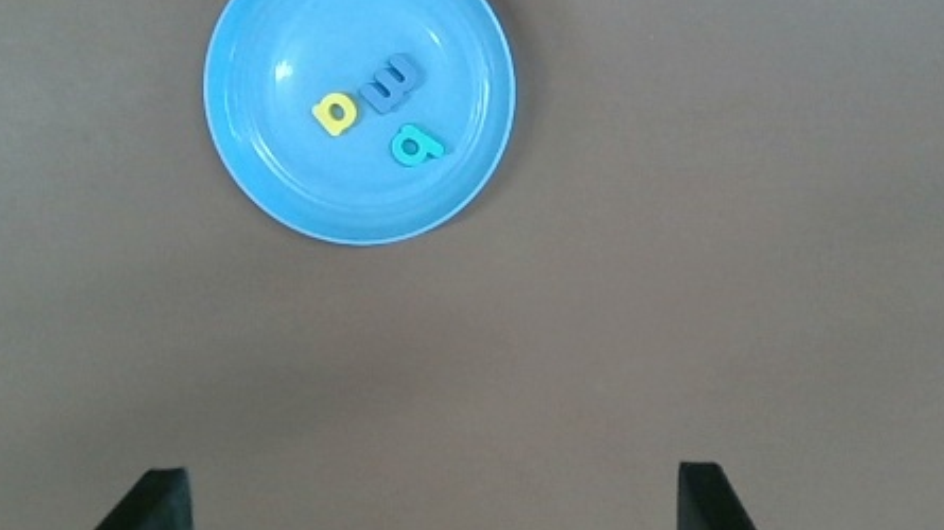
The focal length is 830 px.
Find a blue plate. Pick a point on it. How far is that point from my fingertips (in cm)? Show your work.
Where the fingertips would meet: pixel (438, 481), depth ≈ 16.4 cm
Blue plate: pixel (363, 149), depth ≈ 54.6 cm
Ahead = object depth − fingertip depth = 54.6 − 16.4 = 38.2 cm
Right of the fingertips ≈ -7.4 cm
Down from the fingertips ≈ -7.6 cm
Distance = √(ahead² + right² + down²) = √(38.2² + (-7.4)² + (-7.6)²) = 39.6 cm
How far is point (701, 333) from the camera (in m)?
0.571
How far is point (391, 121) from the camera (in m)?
0.544
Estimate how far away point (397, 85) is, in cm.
53.4
